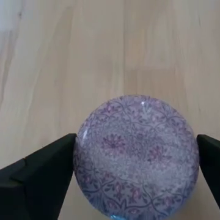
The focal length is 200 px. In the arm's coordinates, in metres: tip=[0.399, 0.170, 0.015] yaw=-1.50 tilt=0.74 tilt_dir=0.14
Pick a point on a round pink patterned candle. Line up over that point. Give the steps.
Round pink patterned candle: at (136, 153)
Spot straight below the gripper: (139, 142)
Offset right in the picture ≈ -0.002 m
Offset up in the picture ≈ -0.008 m
Picture right, in the arm's axes = (cos(yaw), sin(yaw)) = (cos(-1.50), sin(-1.50)) = (0.071, -0.997)
Picture up, in the arm's axes = (-sin(yaw), cos(yaw)) = (0.997, 0.071)
Move = offset right × picture right + offset up × picture up = -0.002 × (0.071, -0.997) + (-0.008) × (0.997, 0.071) = (-0.008, 0.001) m
Target = tip + move = (0.399, 0.170) + (-0.008, 0.001) = (0.391, 0.171) m
Distance to move = √((-0.008)² + 0.001²) = 0.008 m
Lined up already (within 0.02 m)? 0.008 < 0.02, so yes
